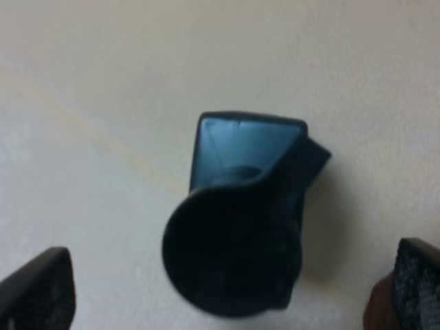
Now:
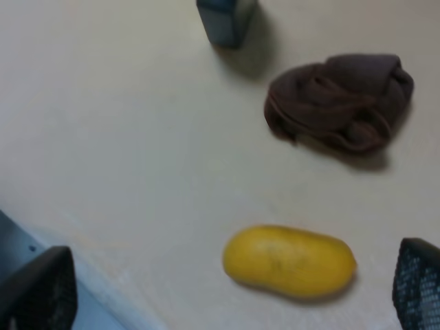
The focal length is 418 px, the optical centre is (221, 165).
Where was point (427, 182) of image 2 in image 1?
out of view
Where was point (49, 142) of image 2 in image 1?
out of view
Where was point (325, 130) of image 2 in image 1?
out of view
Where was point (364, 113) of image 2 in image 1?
out of view
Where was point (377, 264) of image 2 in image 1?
out of view
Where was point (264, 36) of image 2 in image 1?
[335, 194]
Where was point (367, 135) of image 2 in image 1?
out of view
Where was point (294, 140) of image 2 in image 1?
out of view
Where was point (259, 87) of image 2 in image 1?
[346, 296]
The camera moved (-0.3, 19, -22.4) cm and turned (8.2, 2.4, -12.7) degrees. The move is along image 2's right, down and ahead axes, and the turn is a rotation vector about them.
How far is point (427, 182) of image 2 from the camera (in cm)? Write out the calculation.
Same point in image 1: out of view, so can't triangulate
Depth by eye ≈ 41.1 cm
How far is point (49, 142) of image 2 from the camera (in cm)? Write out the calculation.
Same point in image 1: out of view, so can't triangulate
Depth by eye ≈ 44.9 cm
